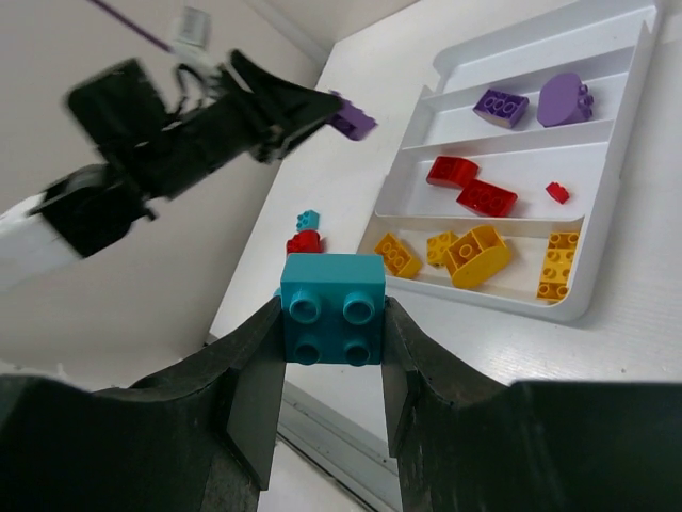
the teal lego near x=334, y=308 depth (from camera):
13.0 centimeters
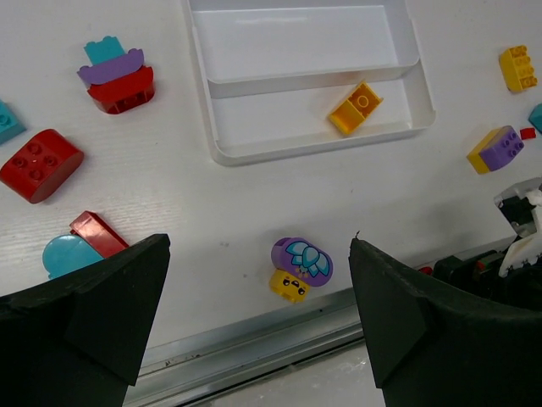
the white tray near x=255, y=153 depth (from camera):
33.4 centimeters
